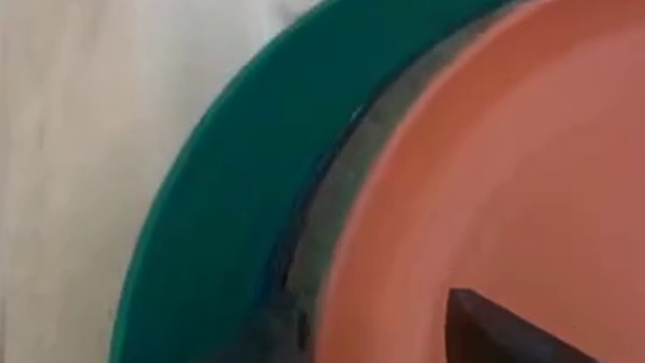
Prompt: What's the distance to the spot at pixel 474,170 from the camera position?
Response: 125 millimetres.

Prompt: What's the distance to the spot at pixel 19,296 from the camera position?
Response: 174 millimetres.

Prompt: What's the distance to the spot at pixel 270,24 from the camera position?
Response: 203 millimetres.

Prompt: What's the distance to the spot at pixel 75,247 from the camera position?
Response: 178 millimetres.

